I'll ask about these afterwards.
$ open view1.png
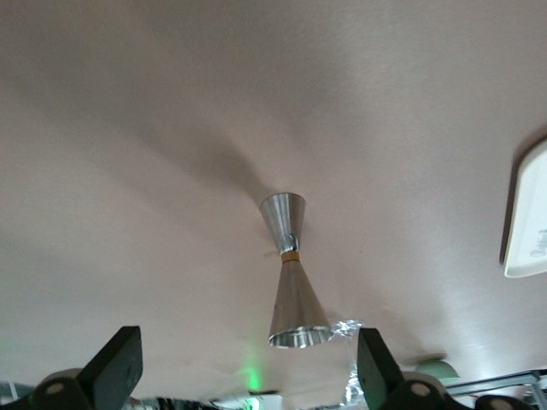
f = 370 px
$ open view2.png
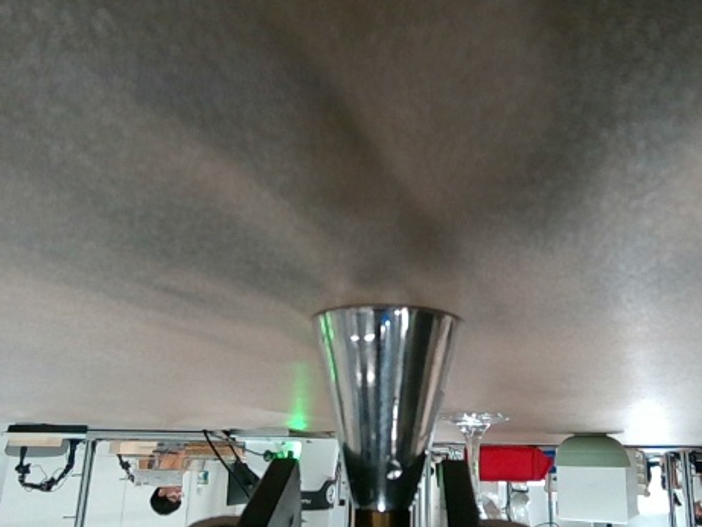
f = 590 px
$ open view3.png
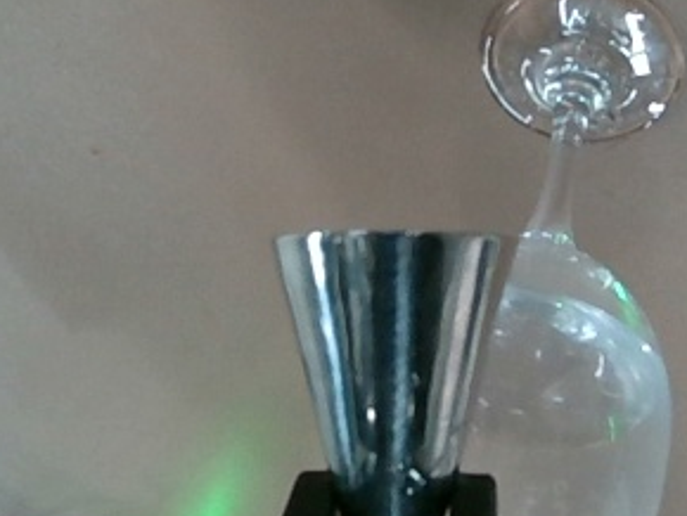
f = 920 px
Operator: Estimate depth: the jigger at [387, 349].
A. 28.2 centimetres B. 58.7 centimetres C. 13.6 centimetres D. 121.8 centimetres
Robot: C. 13.6 centimetres
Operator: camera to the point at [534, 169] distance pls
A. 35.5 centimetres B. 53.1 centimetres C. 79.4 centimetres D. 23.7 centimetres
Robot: A. 35.5 centimetres
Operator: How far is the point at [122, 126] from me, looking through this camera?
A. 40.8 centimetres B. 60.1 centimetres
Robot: A. 40.8 centimetres
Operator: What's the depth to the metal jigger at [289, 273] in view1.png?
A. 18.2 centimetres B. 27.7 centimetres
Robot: B. 27.7 centimetres
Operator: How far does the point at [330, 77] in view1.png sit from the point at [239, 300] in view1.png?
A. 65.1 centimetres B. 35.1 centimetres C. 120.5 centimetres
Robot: B. 35.1 centimetres
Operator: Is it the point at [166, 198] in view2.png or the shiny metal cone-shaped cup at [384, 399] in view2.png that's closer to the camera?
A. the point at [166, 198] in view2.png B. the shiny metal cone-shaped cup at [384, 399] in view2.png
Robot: A. the point at [166, 198] in view2.png
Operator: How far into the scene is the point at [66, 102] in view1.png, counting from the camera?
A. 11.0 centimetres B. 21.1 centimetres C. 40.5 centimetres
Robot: B. 21.1 centimetres
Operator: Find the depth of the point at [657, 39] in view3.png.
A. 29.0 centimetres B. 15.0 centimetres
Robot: A. 29.0 centimetres
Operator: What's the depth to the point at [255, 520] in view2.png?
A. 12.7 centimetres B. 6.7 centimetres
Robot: A. 12.7 centimetres
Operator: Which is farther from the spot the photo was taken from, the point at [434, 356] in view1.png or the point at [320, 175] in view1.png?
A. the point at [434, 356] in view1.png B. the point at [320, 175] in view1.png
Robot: A. the point at [434, 356] in view1.png
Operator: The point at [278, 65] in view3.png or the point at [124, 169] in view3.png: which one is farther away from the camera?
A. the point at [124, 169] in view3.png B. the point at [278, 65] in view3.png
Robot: A. the point at [124, 169] in view3.png
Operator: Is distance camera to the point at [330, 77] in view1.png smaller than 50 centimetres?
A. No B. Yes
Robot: B. Yes
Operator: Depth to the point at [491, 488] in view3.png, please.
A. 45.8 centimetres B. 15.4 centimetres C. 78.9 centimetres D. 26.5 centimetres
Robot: B. 15.4 centimetres
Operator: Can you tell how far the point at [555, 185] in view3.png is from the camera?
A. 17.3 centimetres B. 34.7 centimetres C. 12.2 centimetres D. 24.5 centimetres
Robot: B. 34.7 centimetres
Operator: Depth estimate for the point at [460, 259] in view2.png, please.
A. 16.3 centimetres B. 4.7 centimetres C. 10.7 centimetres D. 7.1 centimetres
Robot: C. 10.7 centimetres
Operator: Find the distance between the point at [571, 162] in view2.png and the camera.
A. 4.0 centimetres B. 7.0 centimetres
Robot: B. 7.0 centimetres
